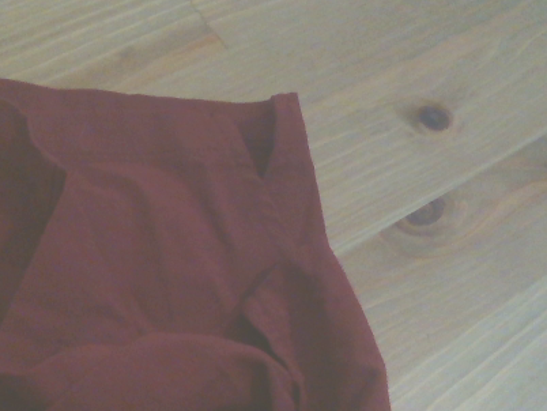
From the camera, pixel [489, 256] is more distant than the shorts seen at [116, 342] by 6 cm.
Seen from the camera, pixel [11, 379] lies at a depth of 24 cm.
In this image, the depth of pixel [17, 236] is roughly 27 cm.
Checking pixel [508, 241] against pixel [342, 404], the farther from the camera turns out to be pixel [508, 241].
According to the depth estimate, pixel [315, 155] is 32 cm from the camera.
